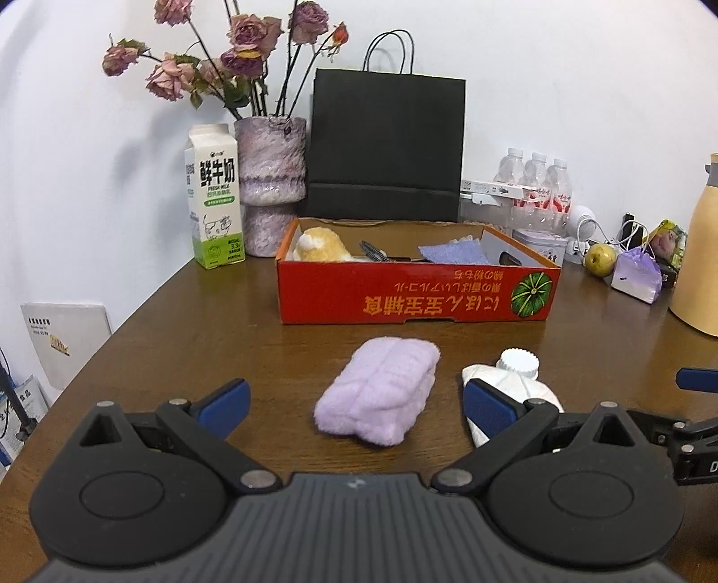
<question>Depth check: is point (614,172) in front of point (374,424) from the camera's point of view?</question>
<answer>no</answer>
<question>Which object has the greater depth, point (517,502) or point (386,219)? Use a full sentence.</question>
<answer>Between point (517,502) and point (386,219), the greater distance from the camera belongs to point (386,219).</answer>
<question>I'm trying to figure out if point (111,362) or point (589,256) is closer to the camera. Which? Use a full sentence.</question>
<answer>Of the two, point (111,362) and point (589,256), the one nearest the camera is point (111,362).</answer>
